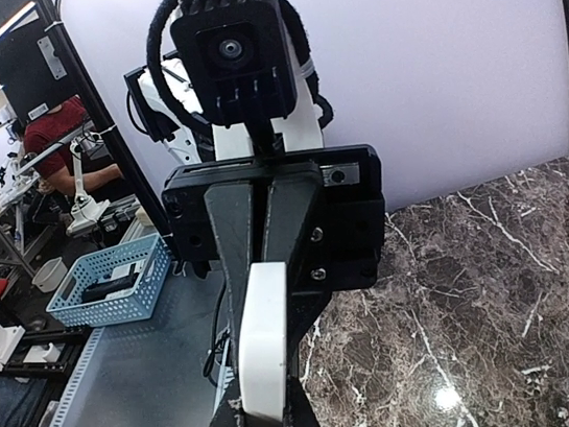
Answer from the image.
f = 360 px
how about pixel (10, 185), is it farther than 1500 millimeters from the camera Yes
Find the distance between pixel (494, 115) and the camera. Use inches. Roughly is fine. Looks like 26 inches.
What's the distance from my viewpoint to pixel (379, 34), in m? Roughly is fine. I'd estimate 0.58 meters.
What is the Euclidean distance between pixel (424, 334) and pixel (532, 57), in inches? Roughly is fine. The distance is about 24 inches.
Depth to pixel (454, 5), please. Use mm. Close to 548 millimeters.
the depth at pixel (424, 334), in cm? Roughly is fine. Somewhere near 46 centimeters.
